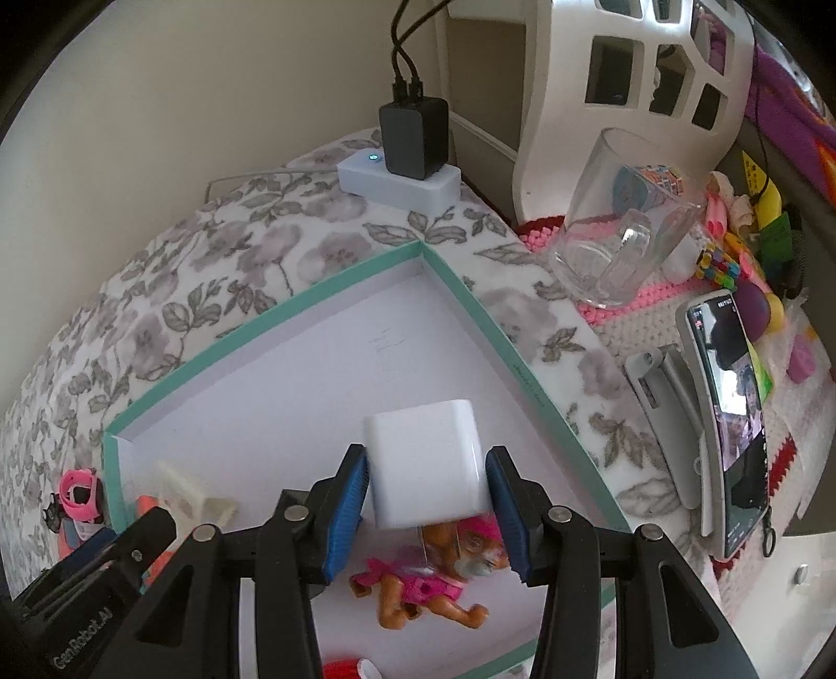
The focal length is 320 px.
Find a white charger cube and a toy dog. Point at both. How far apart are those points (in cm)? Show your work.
White charger cube: pixel (424, 460), depth: about 10.6 cm
Toy dog: pixel (434, 580), depth: about 11.7 cm
Gap across the image: about 6.1 cm
Depth gap = 11.7 - 10.6 = 1.1 cm
Total distance = sqrt(gap across the image^2 + depth gap^2) = sqrt(6.1^2 + 1.1^2) = 6.2 cm
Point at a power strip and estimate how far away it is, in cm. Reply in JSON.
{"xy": [400, 180], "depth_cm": 23.8}
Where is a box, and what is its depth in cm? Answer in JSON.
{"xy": [471, 298], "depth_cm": 17.8}
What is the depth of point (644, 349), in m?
0.198
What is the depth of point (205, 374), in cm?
18.7
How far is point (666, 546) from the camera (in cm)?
5.6
